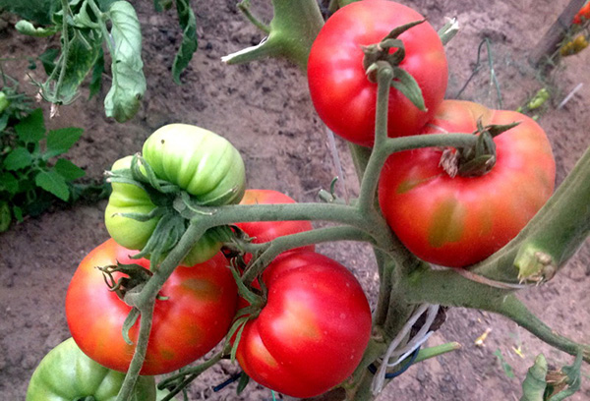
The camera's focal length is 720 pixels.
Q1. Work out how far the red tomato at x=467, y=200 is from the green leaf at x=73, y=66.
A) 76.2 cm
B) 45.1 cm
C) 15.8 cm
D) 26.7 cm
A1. D) 26.7 cm

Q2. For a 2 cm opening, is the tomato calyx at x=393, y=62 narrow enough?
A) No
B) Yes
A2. A) No

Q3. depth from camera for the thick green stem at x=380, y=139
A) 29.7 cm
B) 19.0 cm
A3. A) 29.7 cm

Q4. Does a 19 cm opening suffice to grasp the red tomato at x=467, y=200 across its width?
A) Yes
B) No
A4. A) Yes

